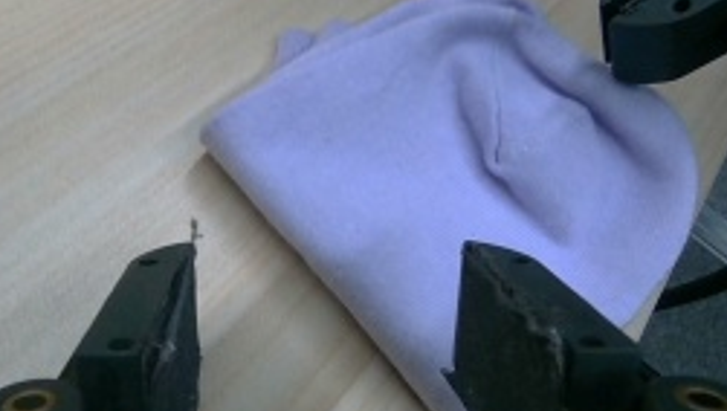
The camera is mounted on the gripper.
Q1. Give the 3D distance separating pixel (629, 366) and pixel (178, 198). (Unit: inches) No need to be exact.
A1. 4 inches

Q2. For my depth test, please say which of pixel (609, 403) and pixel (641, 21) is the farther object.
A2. Pixel (641, 21)

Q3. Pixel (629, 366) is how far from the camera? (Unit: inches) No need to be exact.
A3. 3 inches

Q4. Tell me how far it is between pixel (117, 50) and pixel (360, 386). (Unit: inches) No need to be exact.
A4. 4 inches

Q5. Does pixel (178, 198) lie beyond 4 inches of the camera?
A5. Yes

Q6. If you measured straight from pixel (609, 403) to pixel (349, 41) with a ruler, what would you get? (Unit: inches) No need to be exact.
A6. 4 inches

